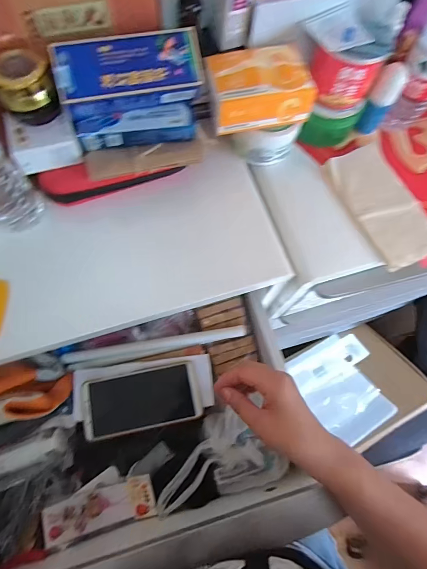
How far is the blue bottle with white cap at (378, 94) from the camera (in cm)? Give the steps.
Endpoints: (403, 63), (361, 135)
Actual span: about 11.8 cm
Span in the image = sqrt((403 - 361)^2 + (135 - 63)^2) = 83 px
Focal length: about 320 px
Depth = focal length * actual span / span in the image = 320 * 11.8 / 83 = 45.5 cm
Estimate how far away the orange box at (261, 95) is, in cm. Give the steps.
Endpoints: (210, 101), (316, 85)
Actual span: about 13.2 cm
Span in the image = sqrt((316 - 210)^2 + (101 - 85)^2) = 107 px
Depth = focal length * actual span / span in the image = 320 * 13.2 / 107 = 39.5 cm
